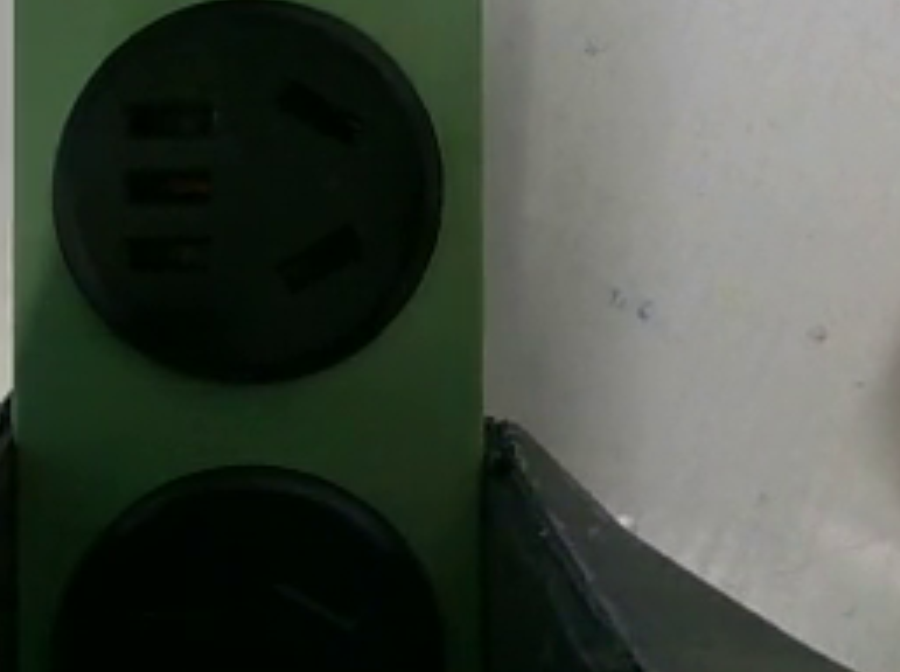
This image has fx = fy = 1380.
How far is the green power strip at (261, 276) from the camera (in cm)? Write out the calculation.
Actual size: about 4.5 cm
Opposite edges: (15, 277), (481, 276)
Apparent size = sqrt((481 - 15)^2 + (277 - 276)^2) = 466 px
Depth = focal length * actual size / apparent size = 1380 * 4.5 / 466 = 13.3 cm
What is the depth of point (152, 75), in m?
0.13
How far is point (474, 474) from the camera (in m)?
0.13
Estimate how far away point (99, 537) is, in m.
0.13
